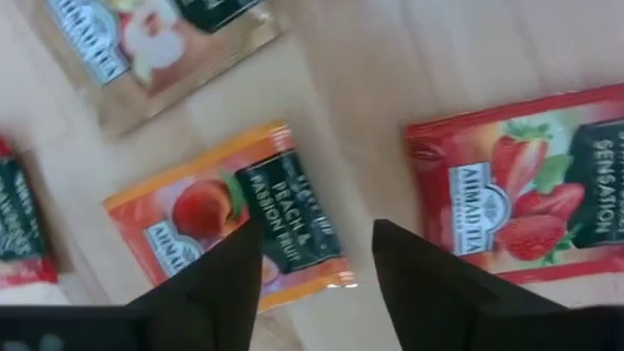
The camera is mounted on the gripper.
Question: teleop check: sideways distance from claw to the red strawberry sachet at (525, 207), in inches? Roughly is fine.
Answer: 3 in right

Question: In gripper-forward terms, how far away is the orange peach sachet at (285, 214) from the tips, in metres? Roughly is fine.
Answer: 0.02 m

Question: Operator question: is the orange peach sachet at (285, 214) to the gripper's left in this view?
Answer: yep

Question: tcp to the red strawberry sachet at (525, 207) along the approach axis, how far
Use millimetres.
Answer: 7 mm

